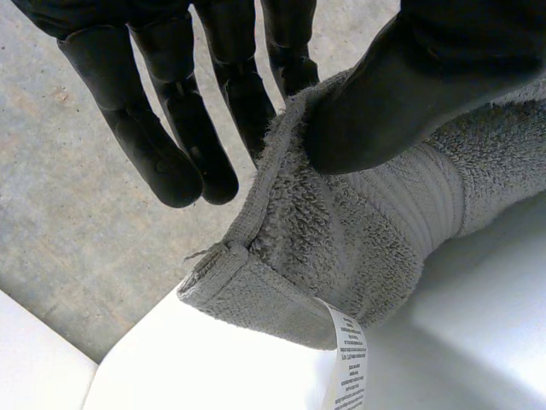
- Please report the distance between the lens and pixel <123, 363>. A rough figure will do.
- approximately 57 centimetres
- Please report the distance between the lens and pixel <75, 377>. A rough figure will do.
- approximately 58 centimetres
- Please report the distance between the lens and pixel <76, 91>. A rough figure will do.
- approximately 61 centimetres
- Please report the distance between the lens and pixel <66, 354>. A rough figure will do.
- approximately 61 centimetres
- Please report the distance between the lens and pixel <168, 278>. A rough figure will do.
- approximately 69 centimetres
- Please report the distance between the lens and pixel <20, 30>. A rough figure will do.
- approximately 58 centimetres
